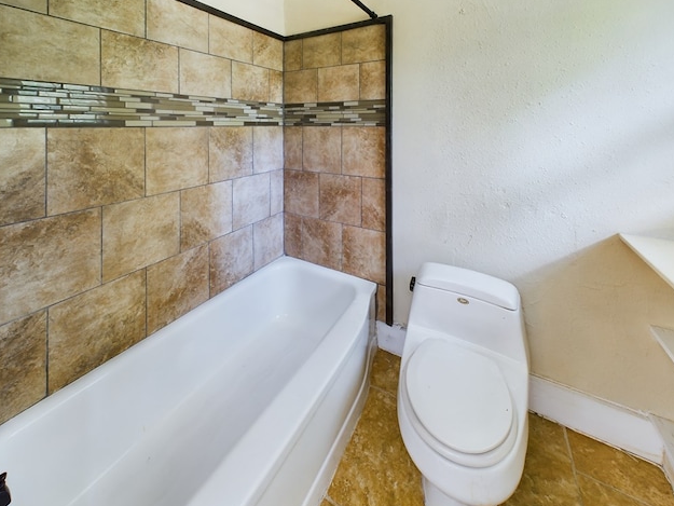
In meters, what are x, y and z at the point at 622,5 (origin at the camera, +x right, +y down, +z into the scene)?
(1.06, -0.92, 1.21)

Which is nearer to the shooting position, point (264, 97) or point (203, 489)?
point (203, 489)

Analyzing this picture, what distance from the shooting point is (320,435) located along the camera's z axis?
1224 millimetres

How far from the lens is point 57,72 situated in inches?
41.7

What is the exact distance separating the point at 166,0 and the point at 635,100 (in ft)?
6.27

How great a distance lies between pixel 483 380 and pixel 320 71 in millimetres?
1803

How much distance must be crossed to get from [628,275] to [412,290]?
92cm

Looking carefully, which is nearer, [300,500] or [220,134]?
[300,500]

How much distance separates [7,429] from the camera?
3.27 feet

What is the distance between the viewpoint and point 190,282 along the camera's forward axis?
161cm

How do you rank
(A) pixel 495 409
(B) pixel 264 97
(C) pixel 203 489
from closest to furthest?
(C) pixel 203 489
(A) pixel 495 409
(B) pixel 264 97

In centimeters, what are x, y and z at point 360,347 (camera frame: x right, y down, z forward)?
(12, 47, 160)

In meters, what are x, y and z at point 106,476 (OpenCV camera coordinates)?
(-0.85, 0.82, 1.19)

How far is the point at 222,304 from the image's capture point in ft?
5.72

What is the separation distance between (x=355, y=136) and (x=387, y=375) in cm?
139

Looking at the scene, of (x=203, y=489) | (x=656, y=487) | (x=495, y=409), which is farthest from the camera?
(x=656, y=487)

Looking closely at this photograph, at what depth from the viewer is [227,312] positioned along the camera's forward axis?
1.78 m

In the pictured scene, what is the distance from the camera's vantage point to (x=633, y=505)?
1268mm

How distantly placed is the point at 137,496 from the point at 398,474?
100 centimetres

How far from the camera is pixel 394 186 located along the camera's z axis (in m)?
1.80

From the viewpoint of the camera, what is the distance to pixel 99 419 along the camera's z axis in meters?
1.20

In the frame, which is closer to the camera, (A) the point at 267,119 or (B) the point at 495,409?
(B) the point at 495,409

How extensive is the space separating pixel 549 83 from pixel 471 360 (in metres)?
1.19
